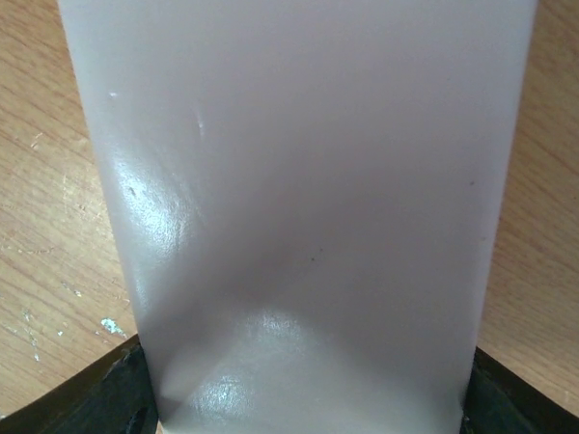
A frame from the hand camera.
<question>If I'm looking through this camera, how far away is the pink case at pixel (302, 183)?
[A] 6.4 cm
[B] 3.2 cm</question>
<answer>A</answer>
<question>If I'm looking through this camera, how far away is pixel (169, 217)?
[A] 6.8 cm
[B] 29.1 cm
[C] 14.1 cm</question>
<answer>A</answer>
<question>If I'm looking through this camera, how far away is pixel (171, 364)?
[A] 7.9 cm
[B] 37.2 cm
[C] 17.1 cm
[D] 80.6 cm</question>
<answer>A</answer>
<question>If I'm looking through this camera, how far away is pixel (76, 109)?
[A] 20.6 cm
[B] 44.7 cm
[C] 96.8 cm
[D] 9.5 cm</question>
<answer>D</answer>
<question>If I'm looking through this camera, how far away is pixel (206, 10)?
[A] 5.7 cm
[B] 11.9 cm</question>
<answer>A</answer>
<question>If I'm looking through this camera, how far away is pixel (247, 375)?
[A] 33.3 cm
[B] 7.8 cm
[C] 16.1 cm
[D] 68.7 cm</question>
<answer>B</answer>
